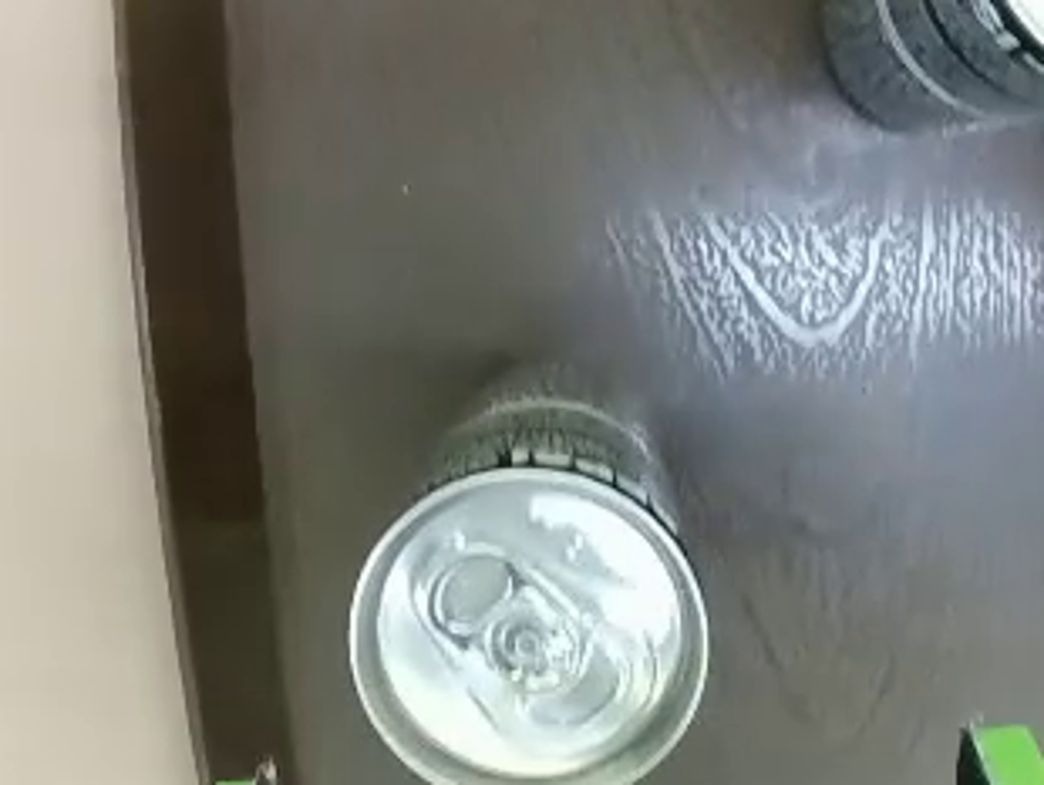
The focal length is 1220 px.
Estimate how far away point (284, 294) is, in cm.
28.3
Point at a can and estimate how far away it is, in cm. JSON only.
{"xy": [530, 651], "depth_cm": 17.4}
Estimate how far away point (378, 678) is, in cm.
17.5
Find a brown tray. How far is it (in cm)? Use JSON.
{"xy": [476, 96], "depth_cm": 27.4}
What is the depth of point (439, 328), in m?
0.284
